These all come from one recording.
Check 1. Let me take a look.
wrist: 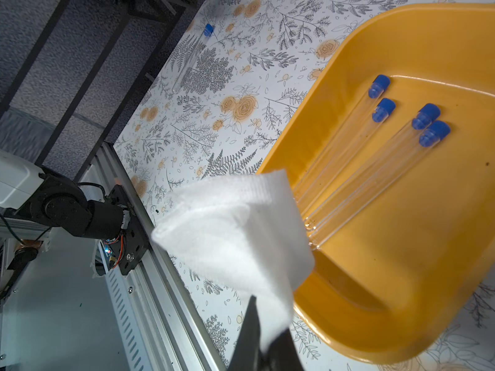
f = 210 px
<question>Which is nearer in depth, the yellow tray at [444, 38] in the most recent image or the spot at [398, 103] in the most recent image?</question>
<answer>yellow tray at [444, 38] in the most recent image</answer>
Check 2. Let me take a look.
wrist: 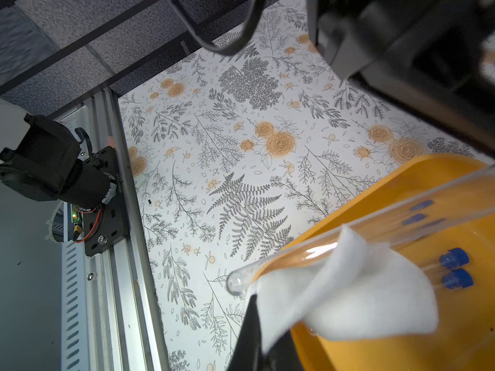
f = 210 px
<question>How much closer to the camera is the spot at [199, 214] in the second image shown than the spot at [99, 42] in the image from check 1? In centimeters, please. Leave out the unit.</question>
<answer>21.6</answer>
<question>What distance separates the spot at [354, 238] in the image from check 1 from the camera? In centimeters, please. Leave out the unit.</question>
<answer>19.7</answer>
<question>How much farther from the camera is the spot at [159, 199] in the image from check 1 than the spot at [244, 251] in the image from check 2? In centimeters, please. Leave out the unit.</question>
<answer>12.6</answer>
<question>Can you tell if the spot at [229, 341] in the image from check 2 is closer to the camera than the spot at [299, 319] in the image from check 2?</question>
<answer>No.</answer>
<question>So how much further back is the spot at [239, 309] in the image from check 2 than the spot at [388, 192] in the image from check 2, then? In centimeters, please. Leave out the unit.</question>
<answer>3.7</answer>
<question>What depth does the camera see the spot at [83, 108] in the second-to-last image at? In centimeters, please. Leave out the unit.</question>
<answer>57.2</answer>
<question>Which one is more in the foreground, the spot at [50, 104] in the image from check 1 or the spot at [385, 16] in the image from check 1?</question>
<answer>spot at [385, 16] in the image from check 1</answer>
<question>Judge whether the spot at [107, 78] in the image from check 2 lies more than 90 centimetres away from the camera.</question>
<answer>No.</answer>
